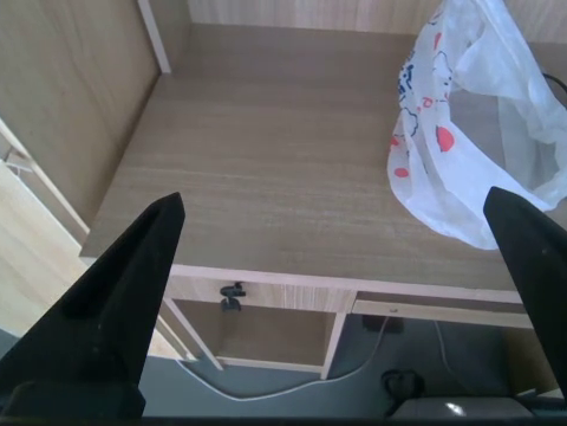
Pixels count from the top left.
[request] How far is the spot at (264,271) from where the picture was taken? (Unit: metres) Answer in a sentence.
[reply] The range from the camera to the spot at (264,271) is 0.410 metres.
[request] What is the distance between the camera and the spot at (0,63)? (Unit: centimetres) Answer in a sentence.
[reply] The depth of the spot at (0,63) is 33.9 centimetres.
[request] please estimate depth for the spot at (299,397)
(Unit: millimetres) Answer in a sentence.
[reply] From the viewpoint of this photo, the spot at (299,397) is 965 millimetres away.
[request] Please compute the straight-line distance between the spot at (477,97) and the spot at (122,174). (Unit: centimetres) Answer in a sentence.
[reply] A straight line from the spot at (477,97) to the spot at (122,174) would be 49.1 centimetres long.
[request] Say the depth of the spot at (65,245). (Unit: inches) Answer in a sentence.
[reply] From the viewpoint of this photo, the spot at (65,245) is 19.3 inches away.
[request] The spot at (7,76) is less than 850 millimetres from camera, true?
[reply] Yes.
